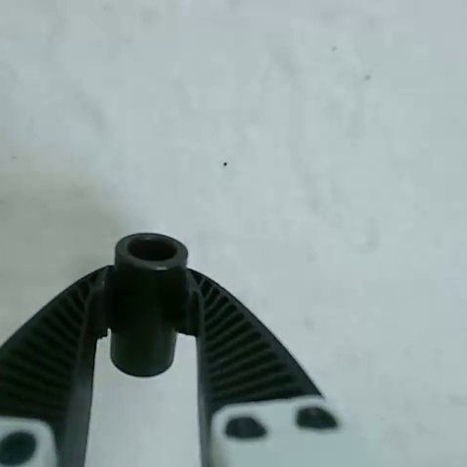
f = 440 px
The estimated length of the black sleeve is 4.2 cm.
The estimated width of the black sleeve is 2.3 cm.
